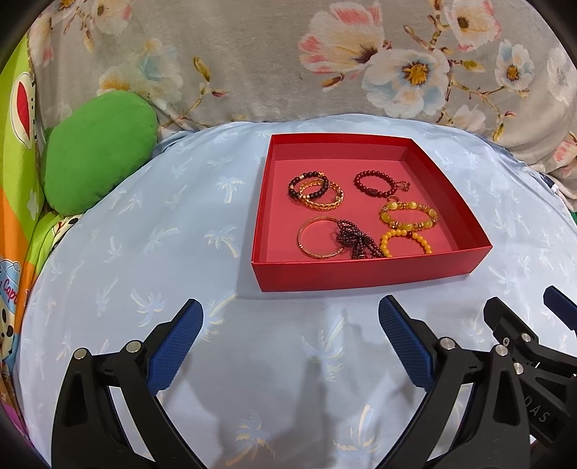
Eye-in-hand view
For this image, determine the depth of the spot at column 383, row 402. Measure in cm.
Answer: I'd say 12.8 centimeters.
Report the point-to-point distance between the spot at column 383, row 402 and the spot at column 370, row 253. Measure in cm.
Answer: approx 14.5 centimeters
is the spot at column 370, row 253 behind the spot at column 155, row 192 depth-wise
Answer: nope
Range to the spot at column 161, row 209 (cm)?
Answer: The depth is 28.6 centimeters.
I'd like the distance from the camera to the spot at column 373, row 317. Measure in cm.
Answer: Depth: 17.7 centimeters.
What depth would a depth sensor at the camera report for the spot at column 283, row 400 (cm)?
Answer: 13.8 centimeters or so.
